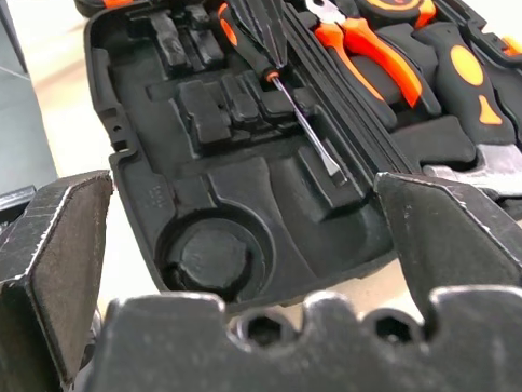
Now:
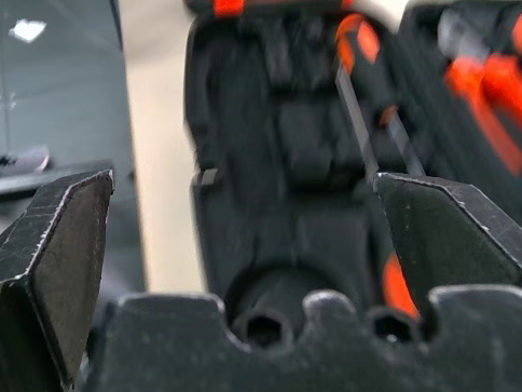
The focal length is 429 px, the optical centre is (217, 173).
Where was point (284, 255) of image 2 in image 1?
[201, 205]
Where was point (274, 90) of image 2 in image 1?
[171, 71]
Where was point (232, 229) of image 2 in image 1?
[152, 192]
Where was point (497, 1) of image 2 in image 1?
out of view
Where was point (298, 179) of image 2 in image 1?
[204, 141]
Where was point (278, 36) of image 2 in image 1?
[167, 26]
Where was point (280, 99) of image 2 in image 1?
[178, 78]
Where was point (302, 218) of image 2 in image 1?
[213, 173]
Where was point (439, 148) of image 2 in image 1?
[316, 97]
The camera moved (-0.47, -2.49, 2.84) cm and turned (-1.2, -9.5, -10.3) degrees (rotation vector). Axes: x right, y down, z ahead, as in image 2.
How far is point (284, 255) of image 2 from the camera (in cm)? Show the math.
Match in image 1: (201, 205)
Lens distortion: small
Without the rotation = (201, 205) rotated by (1.2, 9.5, 10.3) degrees = (267, 199)
Disparity in y = 199 - 255 = -56 px
Pixels from centre = 199 - 173 = 26 px
Depth = (focal length × move down - pixels from centre × move ahead) / disparity = (429 × (-2.49) - 26 × 2.84) / (-56) = (-1068.21 - 73.84) / (-56) = -1142.05 / (-56) = 20.4 cm
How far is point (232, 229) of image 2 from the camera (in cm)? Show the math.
Match in image 1: (152, 192)
Lens distortion: small
Without the rotation = (152, 192) rotated by (1.2, 9.5, 10.3) degrees = (222, 177)
Disparity in y = 177 - 229 = -52 px
Pixels from centre = 177 - 173 = 4 px
Depth = (focal length × move down - pixels from centre × move ahead) / disparity = (429 × (-2.49) - 4 × 2.84) / (-52) = (-1068.21 - 11.36) / (-52) = -1079.57 / (-52) = 20.8 cm
